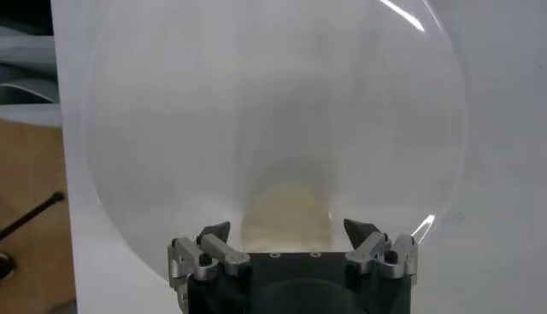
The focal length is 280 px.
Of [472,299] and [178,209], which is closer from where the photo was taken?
[178,209]

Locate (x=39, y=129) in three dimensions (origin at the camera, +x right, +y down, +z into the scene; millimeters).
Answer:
(-784, -110, 925)

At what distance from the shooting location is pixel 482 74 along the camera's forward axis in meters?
0.260

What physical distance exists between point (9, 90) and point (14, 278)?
2.313ft

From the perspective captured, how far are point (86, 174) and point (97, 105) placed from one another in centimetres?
6.7

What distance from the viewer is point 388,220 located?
256 mm

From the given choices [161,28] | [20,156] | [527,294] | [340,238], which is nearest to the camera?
[161,28]

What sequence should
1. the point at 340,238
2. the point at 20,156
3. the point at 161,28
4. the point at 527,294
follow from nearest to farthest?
the point at 161,28
the point at 340,238
the point at 527,294
the point at 20,156

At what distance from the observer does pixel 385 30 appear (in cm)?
23.9

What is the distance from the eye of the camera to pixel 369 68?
246mm

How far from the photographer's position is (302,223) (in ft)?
0.834

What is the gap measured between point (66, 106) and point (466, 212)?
0.379 metres

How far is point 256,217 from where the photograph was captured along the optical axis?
0.825 feet

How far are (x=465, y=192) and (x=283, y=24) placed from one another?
0.753 ft

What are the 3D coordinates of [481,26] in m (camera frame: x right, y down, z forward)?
(0.190, -0.125, 0.257)

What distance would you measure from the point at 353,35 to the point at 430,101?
89 mm

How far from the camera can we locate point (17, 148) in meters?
0.929

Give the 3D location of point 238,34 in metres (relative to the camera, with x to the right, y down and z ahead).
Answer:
(-0.031, -0.107, 0.236)

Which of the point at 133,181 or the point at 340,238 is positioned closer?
the point at 133,181

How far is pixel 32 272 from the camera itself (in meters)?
0.987

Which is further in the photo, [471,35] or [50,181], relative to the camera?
[50,181]

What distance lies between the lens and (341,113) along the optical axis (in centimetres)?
24.9

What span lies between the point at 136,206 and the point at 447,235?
0.286 m
